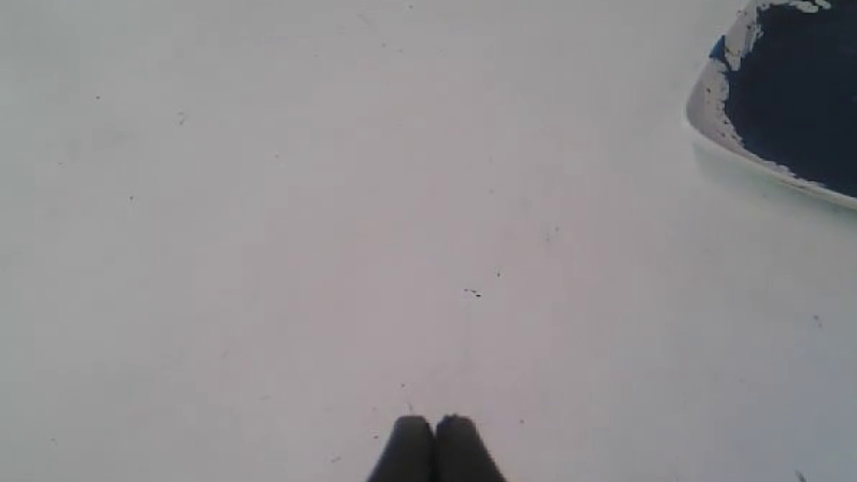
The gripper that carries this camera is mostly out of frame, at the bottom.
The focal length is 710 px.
**how much do we translate the arm in the plane at right angles to the fingers to target the dish at column 713, row 111
[1] 15.3 centimetres right and 2.3 centimetres up [2] 15.3 centimetres left and 2.3 centimetres down [3] 15.3 centimetres left and 2.3 centimetres up [4] 15.3 centimetres right and 2.3 centimetres down**
[1] 15.3 centimetres right and 2.3 centimetres up

**So how far away from us is the dish at column 713, row 111 in this picture?
[1] 18.1 centimetres [2] 79.2 centimetres [3] 37.9 centimetres [4] 165.5 centimetres**
[3] 37.9 centimetres

